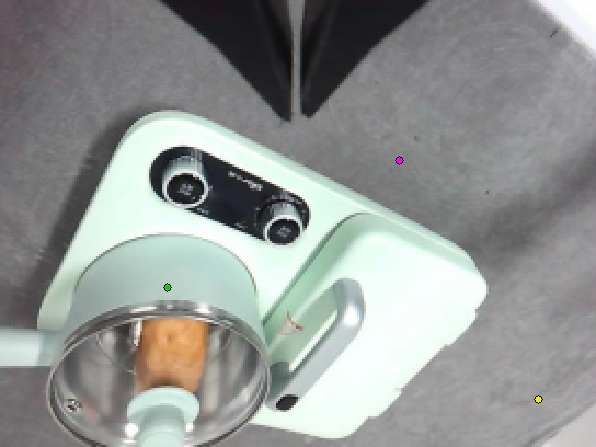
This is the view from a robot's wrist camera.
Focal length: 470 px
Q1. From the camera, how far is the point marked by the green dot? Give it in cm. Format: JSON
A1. {"value_cm": 32.8}

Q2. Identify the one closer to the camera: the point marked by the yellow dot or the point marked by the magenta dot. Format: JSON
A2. {"value": "point marked by the magenta dot"}

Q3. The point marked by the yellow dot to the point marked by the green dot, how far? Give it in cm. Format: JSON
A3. {"value_cm": 67.0}

